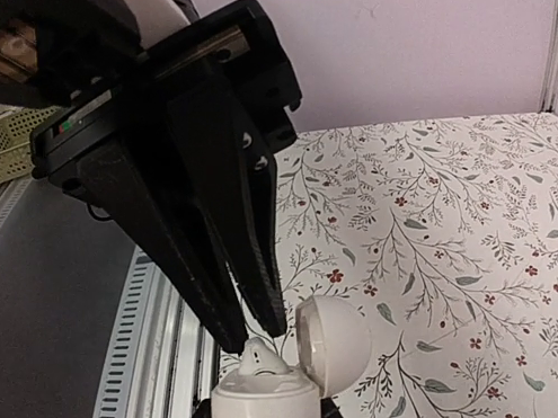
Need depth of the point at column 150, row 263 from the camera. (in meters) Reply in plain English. The range from the camera to the point at column 150, row 263 is 0.493 m.
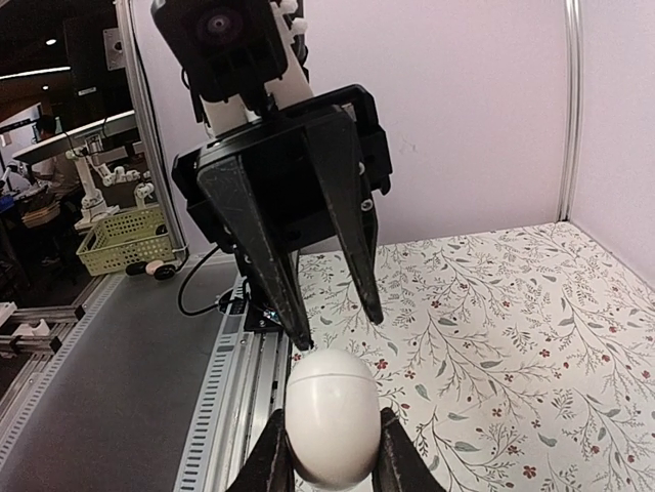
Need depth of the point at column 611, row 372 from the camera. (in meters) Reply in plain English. The range from the camera to the point at column 611, row 372 is 0.365 m.
